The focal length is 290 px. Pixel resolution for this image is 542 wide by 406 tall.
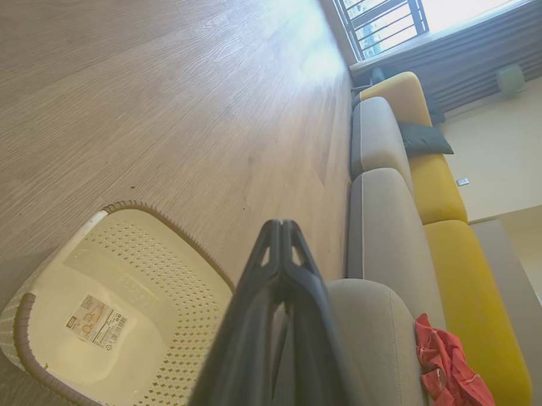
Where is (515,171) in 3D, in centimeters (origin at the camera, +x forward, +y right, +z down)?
(243.9, 221.0, -28.8)

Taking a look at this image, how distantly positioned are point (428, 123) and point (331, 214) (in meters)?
2.041

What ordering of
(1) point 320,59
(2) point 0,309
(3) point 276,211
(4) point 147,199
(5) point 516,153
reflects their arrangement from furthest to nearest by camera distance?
(5) point 516,153
(1) point 320,59
(3) point 276,211
(4) point 147,199
(2) point 0,309

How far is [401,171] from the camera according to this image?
1.927 meters

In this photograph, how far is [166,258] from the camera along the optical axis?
0.487 meters

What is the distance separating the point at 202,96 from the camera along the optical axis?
84.4cm

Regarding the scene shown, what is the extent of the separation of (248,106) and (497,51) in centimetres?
357.1

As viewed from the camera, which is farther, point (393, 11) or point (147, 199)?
point (393, 11)

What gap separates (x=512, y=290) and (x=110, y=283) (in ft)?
7.904

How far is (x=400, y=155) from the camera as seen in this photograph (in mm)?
2022

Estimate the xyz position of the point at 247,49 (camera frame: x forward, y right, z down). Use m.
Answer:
(1.177, -0.101, -0.636)

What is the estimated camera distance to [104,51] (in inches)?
23.96

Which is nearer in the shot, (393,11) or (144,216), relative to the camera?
(144,216)

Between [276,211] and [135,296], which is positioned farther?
[276,211]

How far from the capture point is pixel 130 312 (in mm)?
499

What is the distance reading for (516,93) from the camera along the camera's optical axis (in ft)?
10.177

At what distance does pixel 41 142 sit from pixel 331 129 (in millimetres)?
1705

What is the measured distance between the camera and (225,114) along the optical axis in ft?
3.017

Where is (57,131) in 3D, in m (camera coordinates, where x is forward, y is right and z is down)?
(0.493, -0.359, -0.121)

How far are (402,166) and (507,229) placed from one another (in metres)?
1.287

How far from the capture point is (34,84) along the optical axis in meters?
0.480

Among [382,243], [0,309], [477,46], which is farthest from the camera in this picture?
[477,46]

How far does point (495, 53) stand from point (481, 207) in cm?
203.1
